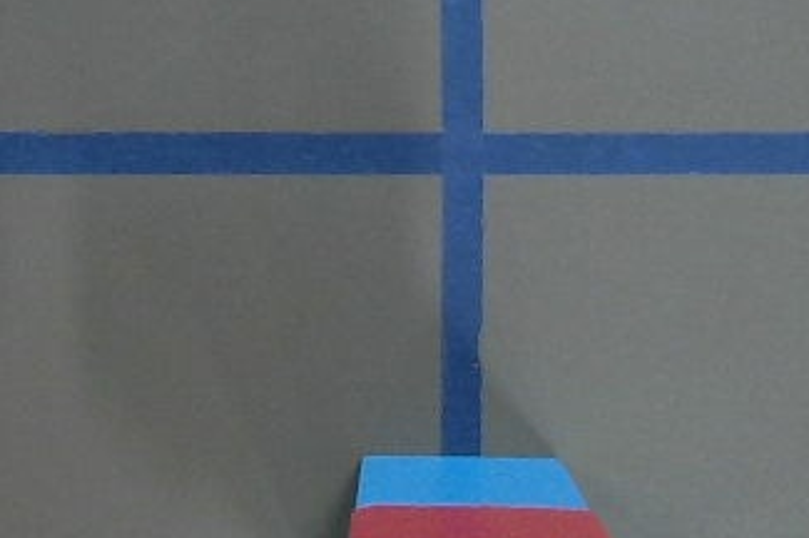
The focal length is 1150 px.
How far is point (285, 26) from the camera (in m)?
0.273
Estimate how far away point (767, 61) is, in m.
0.277
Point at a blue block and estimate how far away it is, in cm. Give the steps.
Pixel: (538, 481)
Edges: (362, 481), (573, 483)
Apparent size = √((573 − 362)² + (483 − 481)²) = 211 px
Actual size ≈ 4.7 cm
Distance from the camera = focal length × actual size / apparent size = 1150 × 4.7 / 211 = 25.6 cm
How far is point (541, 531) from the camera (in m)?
0.227
